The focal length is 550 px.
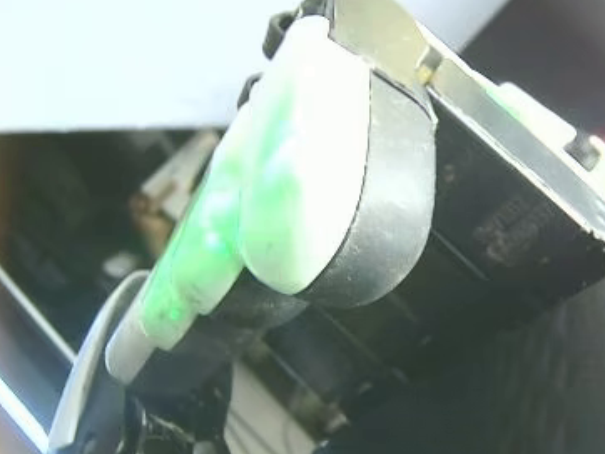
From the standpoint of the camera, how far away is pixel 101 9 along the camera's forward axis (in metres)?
0.275

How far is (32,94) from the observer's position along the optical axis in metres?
0.291

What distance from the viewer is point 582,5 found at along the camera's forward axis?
701mm

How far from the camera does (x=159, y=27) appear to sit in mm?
304

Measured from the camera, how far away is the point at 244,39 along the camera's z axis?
1.145ft

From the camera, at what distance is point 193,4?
0.996 ft

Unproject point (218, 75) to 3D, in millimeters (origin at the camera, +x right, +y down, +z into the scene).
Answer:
(-48, -90, 362)

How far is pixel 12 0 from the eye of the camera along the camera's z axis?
0.248 meters

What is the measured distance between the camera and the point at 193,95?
1.195 feet

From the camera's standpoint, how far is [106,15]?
27.9 centimetres
